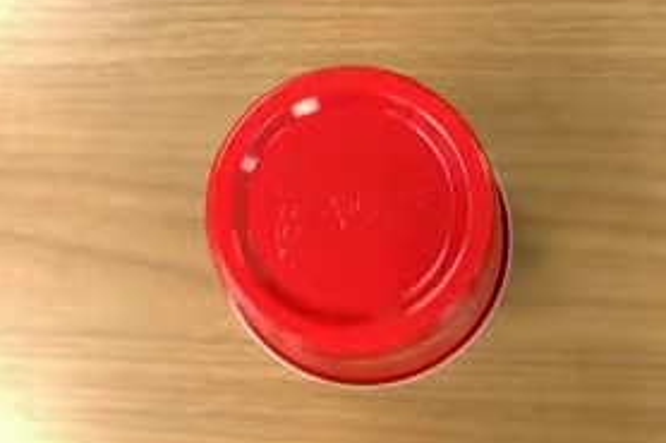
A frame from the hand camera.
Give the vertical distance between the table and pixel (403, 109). 11.5 centimeters
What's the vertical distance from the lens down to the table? 31.2 centimeters
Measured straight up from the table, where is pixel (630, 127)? 0.0 centimeters
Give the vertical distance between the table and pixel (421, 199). 11.5 centimeters
